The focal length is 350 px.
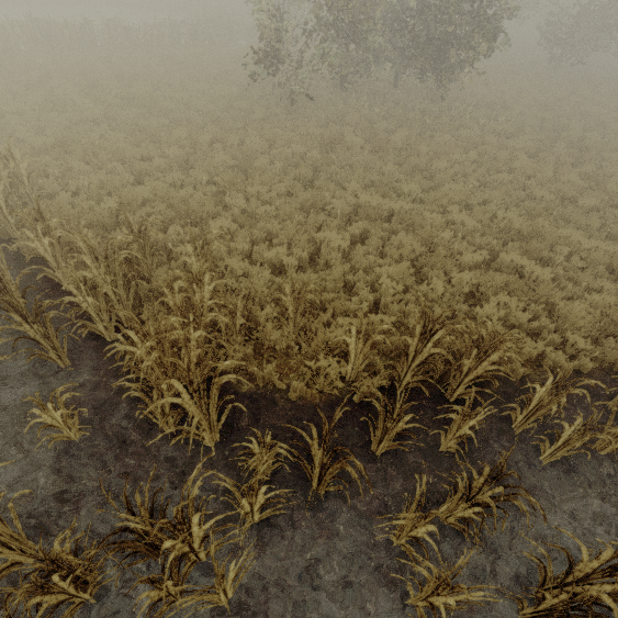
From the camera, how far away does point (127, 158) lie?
431 inches

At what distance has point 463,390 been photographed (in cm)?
548

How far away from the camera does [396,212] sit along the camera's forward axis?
9732 millimetres

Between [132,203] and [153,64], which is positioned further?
[153,64]

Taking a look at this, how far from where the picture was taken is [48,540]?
4.08 m

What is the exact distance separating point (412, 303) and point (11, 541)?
666 centimetres

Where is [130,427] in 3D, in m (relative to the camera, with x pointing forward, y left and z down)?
(5.09, 2.61, 1.72)

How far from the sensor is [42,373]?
18.4 ft

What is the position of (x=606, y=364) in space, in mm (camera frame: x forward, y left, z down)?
(6514, -5411, 1011)

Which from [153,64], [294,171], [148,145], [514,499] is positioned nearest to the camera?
[514,499]

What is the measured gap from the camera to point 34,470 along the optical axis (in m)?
4.60

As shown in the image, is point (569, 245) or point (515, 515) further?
point (569, 245)

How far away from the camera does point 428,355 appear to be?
16.2 feet

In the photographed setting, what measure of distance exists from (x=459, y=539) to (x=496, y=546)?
0.45m

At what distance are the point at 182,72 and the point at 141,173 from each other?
1330 centimetres

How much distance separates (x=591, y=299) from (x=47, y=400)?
10.1m

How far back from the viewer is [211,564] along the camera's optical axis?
159 inches

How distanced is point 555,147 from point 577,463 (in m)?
13.7

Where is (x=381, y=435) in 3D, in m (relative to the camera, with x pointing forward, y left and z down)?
(4.74, -0.96, 1.68)

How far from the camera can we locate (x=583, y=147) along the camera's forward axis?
15.2m

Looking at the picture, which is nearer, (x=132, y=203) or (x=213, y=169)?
(x=132, y=203)

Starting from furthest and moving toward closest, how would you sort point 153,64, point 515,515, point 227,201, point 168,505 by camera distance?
point 153,64 → point 227,201 → point 515,515 → point 168,505

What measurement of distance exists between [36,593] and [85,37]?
1304 inches
